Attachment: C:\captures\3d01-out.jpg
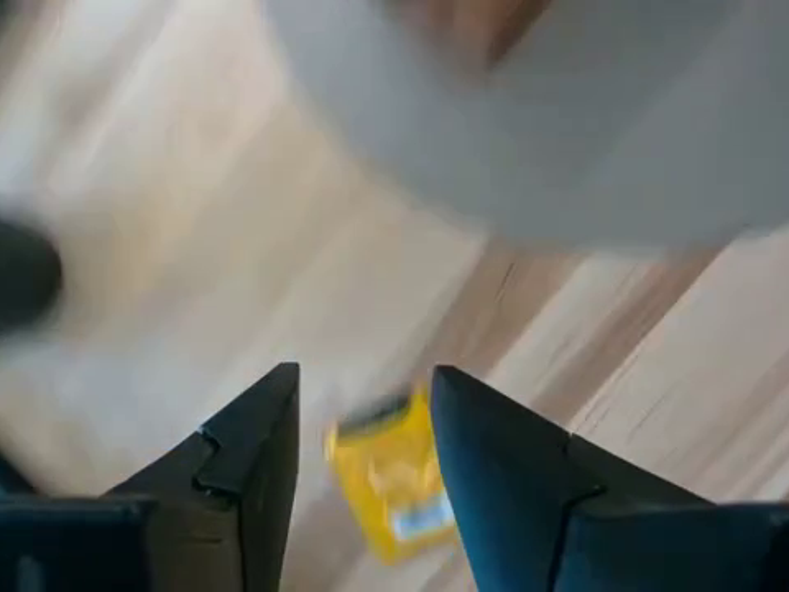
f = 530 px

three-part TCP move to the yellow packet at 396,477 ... Right: 3 cm, down: 12 cm and forward: 13 cm.
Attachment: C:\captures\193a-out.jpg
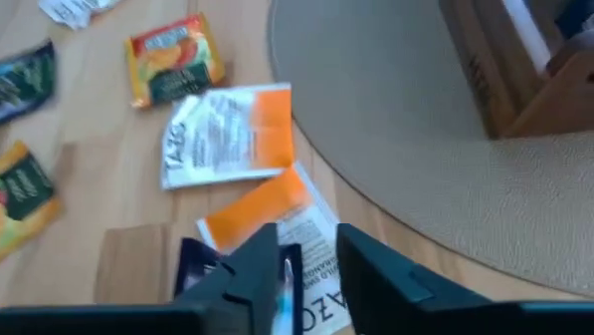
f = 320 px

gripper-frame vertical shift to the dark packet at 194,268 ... Down: 4 cm.
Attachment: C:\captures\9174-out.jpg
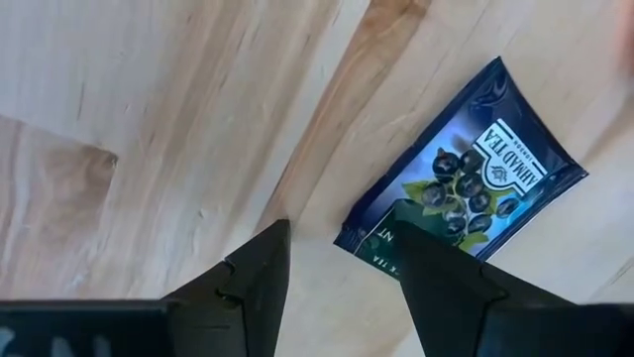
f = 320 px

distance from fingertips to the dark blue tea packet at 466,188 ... 4 cm.
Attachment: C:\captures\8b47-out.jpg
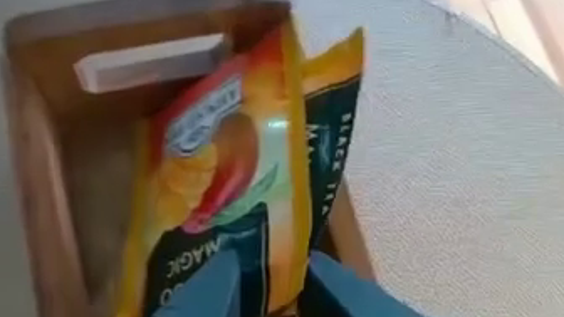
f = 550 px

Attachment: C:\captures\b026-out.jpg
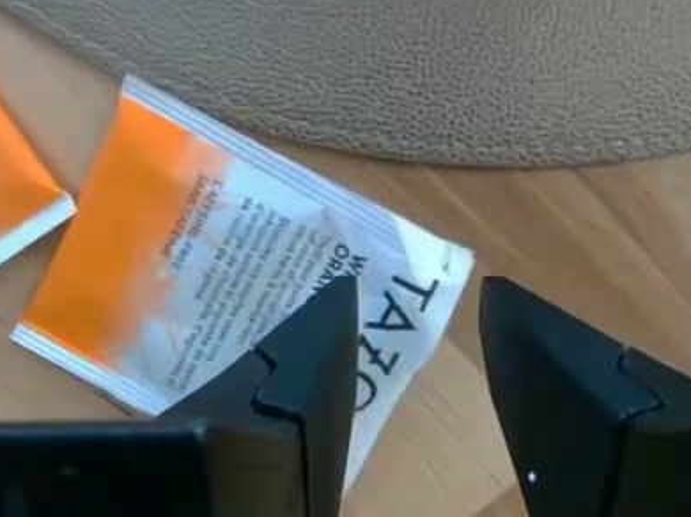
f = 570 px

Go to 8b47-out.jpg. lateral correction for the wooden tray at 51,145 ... Left: 5 cm.
